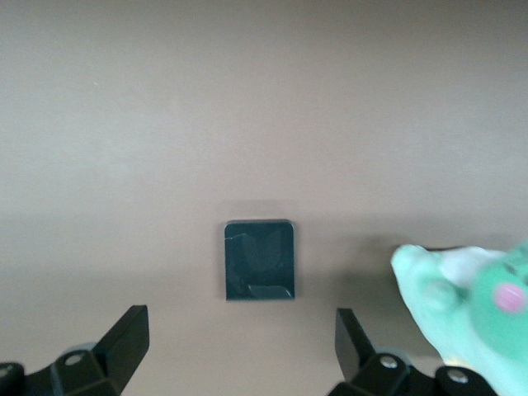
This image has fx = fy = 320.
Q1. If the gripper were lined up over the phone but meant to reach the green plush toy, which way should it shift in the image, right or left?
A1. Right.

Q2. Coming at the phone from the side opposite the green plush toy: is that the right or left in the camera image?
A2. Left.

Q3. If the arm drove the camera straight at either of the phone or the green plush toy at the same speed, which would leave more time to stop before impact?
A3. The phone.

